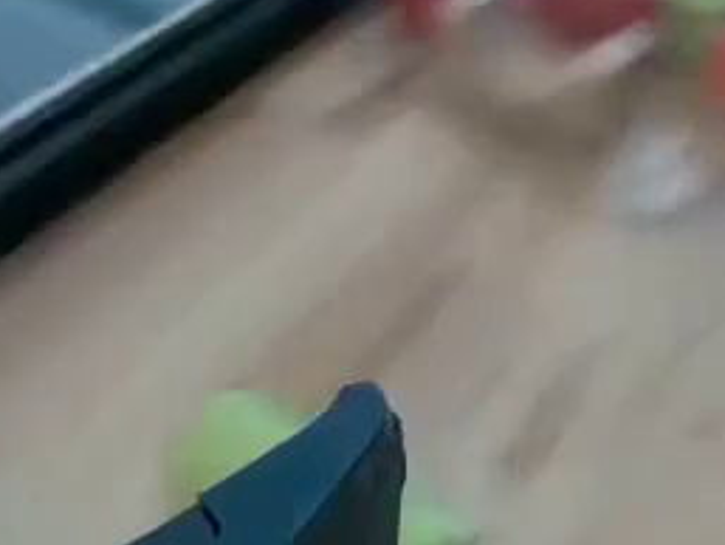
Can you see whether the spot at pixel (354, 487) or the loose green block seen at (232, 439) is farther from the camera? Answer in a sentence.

The loose green block seen at (232, 439) is further.

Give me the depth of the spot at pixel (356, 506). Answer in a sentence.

It's roughly 8.5 centimetres from the lens.

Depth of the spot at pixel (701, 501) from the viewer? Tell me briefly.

About 20.1 centimetres from the camera.

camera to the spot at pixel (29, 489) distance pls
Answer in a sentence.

Its depth is about 20.2 centimetres.

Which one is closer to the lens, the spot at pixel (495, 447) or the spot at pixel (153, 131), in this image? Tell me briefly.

Closer: the spot at pixel (495, 447)

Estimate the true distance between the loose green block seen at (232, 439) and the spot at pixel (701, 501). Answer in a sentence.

I'd say 10.7 centimetres.

